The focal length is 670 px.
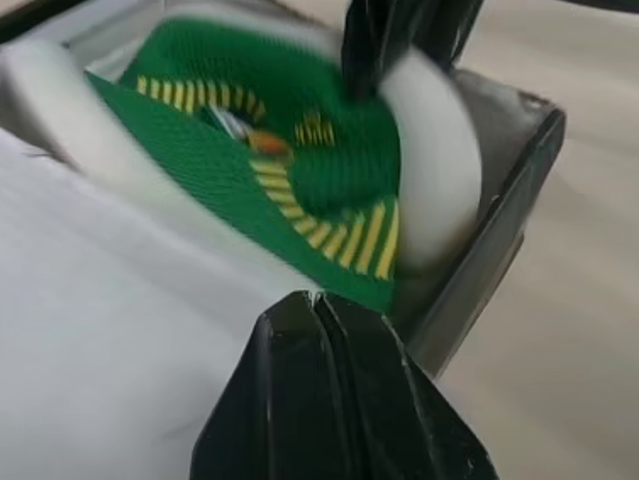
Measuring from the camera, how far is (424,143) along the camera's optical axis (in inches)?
8.27

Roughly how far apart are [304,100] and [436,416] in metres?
0.174

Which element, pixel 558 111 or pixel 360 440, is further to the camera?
pixel 558 111

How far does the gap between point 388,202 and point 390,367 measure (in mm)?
137

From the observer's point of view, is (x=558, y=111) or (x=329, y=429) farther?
(x=558, y=111)

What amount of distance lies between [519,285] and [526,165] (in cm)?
6.5

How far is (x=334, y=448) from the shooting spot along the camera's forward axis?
63 millimetres

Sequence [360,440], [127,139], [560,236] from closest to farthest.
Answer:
[360,440]
[127,139]
[560,236]

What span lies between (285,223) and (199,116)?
0.065 m

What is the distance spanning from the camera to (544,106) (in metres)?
0.234

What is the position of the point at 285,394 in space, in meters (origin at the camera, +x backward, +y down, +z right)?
(-0.068, 0.016, -0.004)

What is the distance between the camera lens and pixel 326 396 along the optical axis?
6.8cm

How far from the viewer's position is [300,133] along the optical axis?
0.744ft

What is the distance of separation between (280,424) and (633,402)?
20.9cm

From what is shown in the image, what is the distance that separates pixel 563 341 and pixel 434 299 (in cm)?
9.2

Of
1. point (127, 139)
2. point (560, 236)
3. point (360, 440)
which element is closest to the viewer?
point (360, 440)

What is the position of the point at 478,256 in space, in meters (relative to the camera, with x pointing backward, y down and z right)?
(-0.200, 0.005, 0.046)

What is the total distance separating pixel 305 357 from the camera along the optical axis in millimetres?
73

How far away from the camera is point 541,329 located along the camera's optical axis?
251 mm

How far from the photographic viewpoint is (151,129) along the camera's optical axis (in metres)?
0.190

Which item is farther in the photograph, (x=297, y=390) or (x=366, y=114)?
(x=366, y=114)

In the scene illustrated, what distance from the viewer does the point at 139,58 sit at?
9.83 inches

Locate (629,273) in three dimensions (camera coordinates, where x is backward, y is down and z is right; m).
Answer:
(-0.282, 0.014, 0.126)
